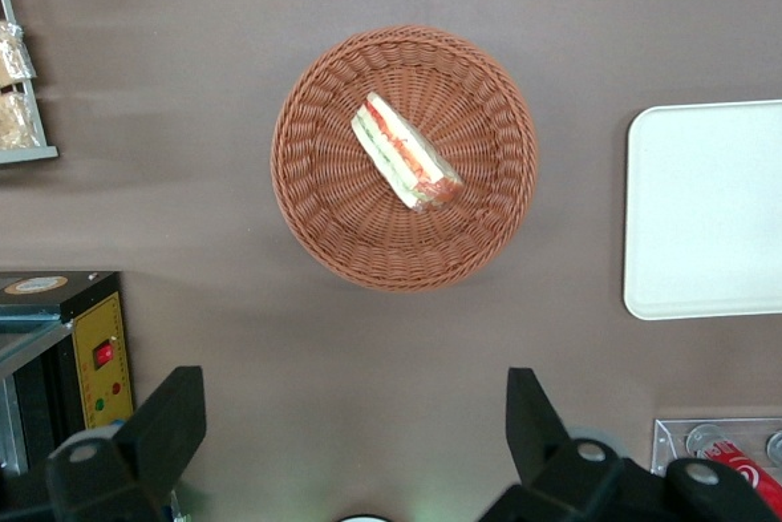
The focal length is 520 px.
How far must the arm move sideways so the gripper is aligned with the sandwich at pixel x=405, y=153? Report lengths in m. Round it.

0.02 metres right

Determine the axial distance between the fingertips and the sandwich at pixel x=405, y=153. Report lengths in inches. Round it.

around 14 inches

